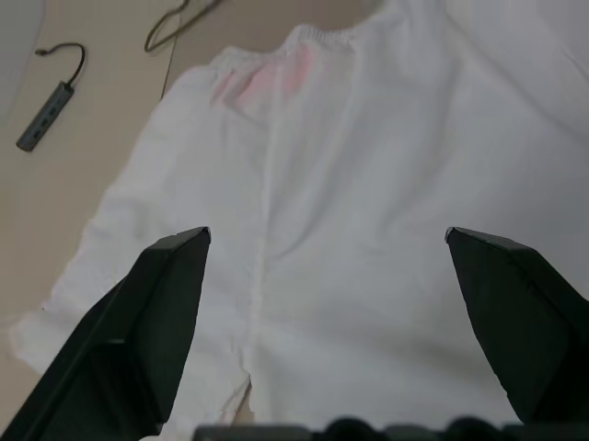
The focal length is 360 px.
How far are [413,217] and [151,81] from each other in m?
0.362

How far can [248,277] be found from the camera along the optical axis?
0.803ft

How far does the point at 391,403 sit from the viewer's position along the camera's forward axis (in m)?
0.192

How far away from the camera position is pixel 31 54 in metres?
0.617

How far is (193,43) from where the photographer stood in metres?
0.408

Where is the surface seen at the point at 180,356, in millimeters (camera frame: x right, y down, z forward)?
(-25, 30, 80)

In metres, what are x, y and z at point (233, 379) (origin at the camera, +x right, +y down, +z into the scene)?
(-0.040, 0.103, 0.236)

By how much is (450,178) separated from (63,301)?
1.212 ft

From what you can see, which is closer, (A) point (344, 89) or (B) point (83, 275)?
(A) point (344, 89)

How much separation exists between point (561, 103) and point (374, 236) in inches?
4.77

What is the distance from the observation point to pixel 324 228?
9.38 inches

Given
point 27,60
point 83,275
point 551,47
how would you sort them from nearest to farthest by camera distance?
point 551,47 < point 83,275 < point 27,60

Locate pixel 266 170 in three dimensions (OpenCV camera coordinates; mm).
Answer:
(-21, -37, 265)

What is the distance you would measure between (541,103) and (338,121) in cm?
11.8

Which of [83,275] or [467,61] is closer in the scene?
[467,61]

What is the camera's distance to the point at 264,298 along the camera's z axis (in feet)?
0.776

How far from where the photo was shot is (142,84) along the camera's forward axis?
43.7 centimetres

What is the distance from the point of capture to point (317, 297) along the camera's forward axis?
225 millimetres

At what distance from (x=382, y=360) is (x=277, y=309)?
7.0cm

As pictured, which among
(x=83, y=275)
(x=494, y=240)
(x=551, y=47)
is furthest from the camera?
(x=83, y=275)

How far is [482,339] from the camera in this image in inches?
3.42

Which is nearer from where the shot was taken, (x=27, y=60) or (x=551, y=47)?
(x=551, y=47)

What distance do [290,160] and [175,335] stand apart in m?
0.196
